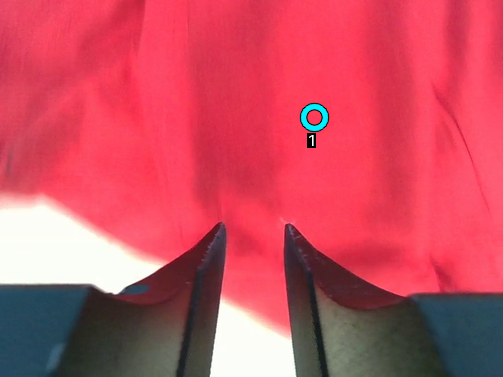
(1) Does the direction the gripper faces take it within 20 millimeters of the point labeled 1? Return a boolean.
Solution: false
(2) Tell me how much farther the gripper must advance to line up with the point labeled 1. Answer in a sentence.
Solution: Looking down the gripper's axis, the fingertips are behind the point labeled 1 by 40 millimeters.
